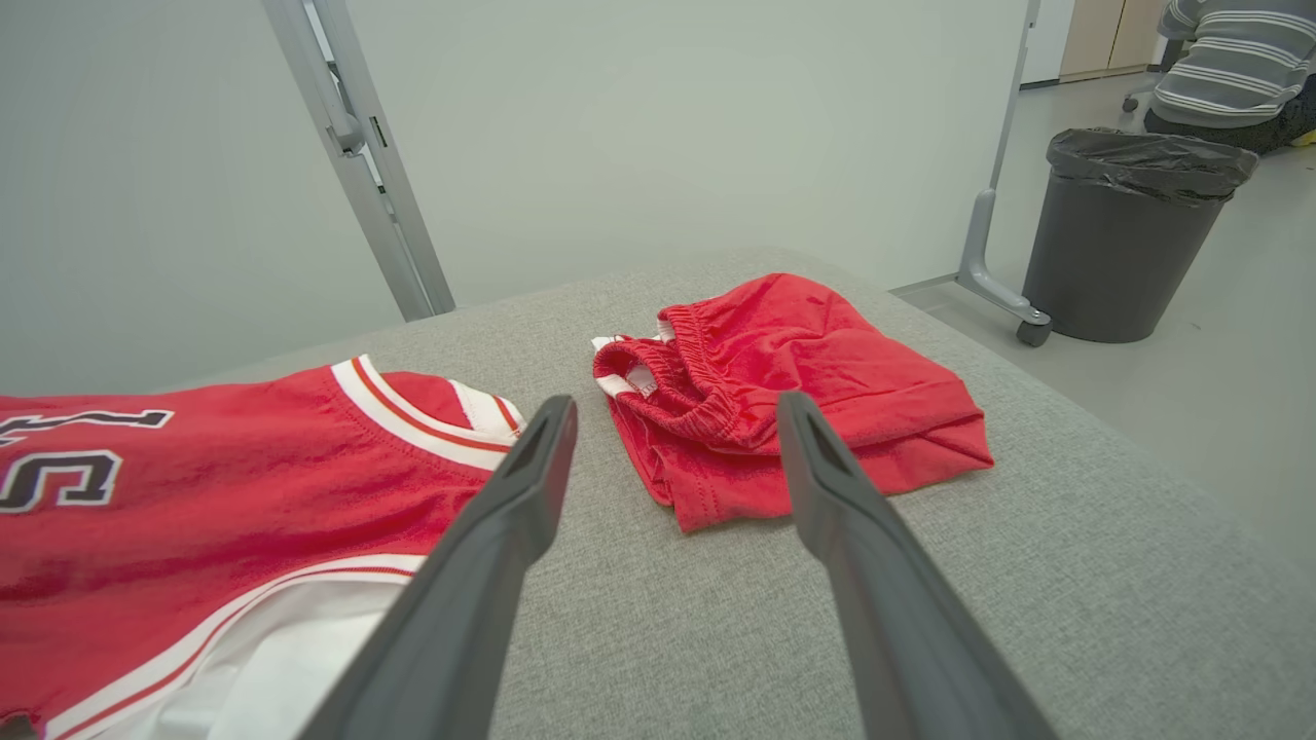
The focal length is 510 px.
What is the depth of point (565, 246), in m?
0.75
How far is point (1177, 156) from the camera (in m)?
0.72
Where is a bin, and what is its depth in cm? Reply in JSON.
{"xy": [1131, 236], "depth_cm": 80.7}
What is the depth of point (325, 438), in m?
0.23
